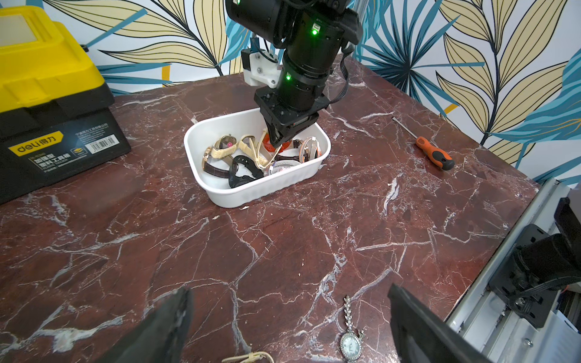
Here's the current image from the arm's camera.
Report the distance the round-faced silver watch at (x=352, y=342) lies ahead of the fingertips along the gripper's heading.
approx. 8.0 centimetres
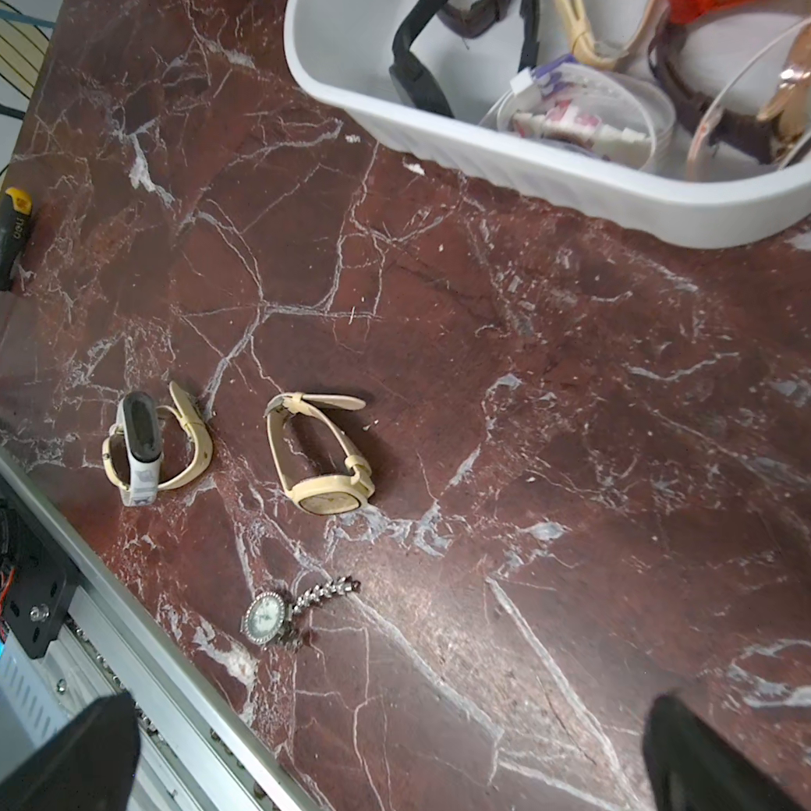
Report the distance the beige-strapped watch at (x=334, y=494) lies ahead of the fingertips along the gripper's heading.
approx. 14.7 centimetres
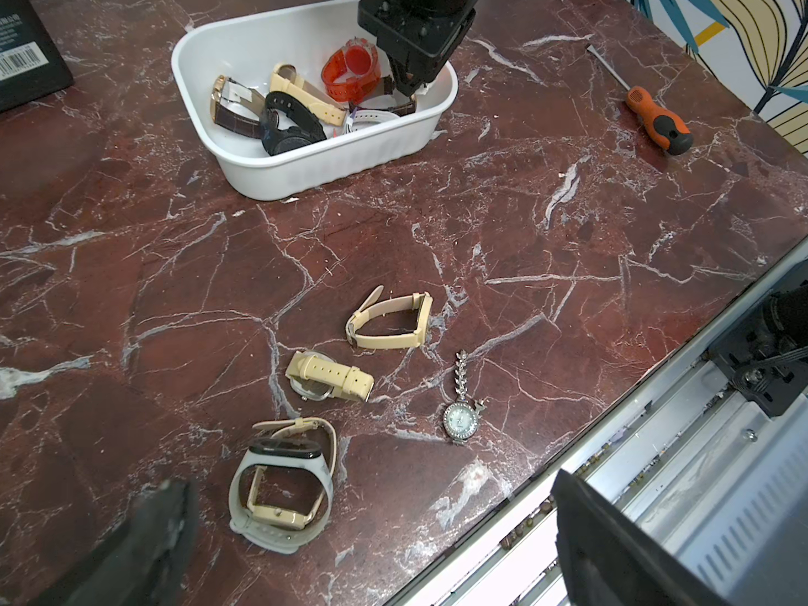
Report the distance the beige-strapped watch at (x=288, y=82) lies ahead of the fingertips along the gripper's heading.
approx. 34.8 centimetres
